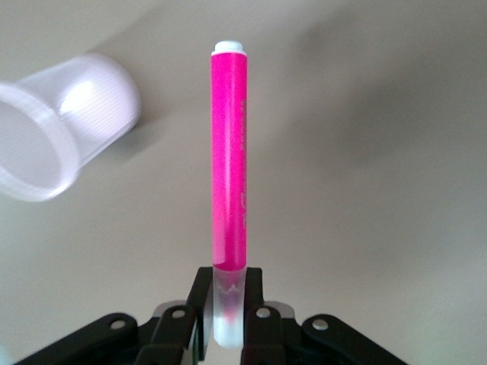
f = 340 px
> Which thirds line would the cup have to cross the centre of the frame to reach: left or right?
Right.
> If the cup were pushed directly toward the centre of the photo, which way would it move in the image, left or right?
Right.
